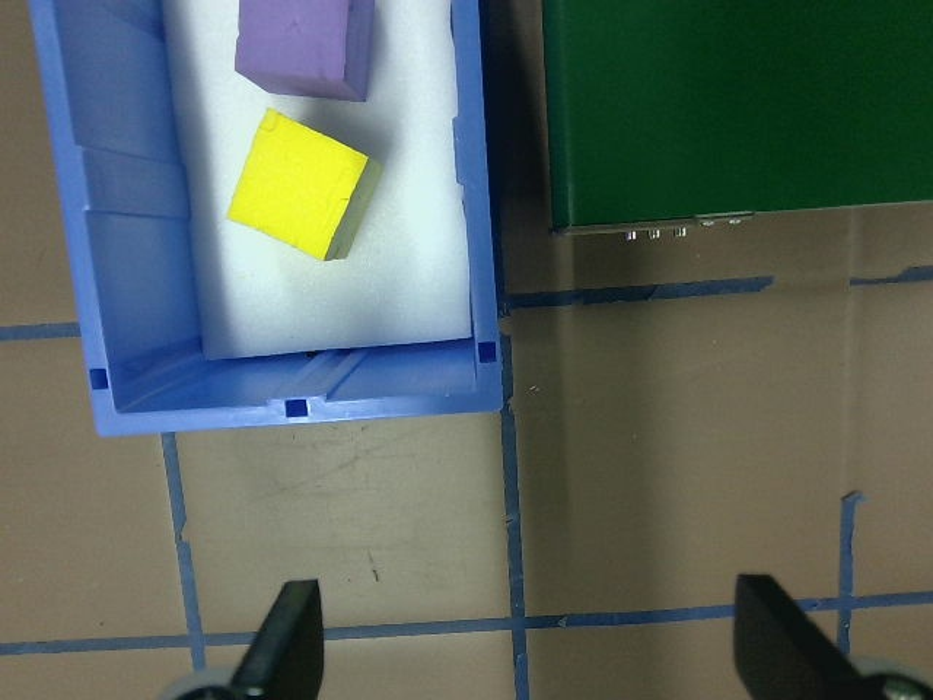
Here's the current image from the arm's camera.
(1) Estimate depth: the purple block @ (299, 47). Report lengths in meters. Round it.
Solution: 0.34 meters
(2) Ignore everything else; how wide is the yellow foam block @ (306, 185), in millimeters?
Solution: 65 millimeters
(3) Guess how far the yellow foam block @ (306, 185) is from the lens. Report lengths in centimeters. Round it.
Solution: 35 centimeters
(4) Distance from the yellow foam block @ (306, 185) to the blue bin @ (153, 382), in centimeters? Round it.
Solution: 13 centimeters
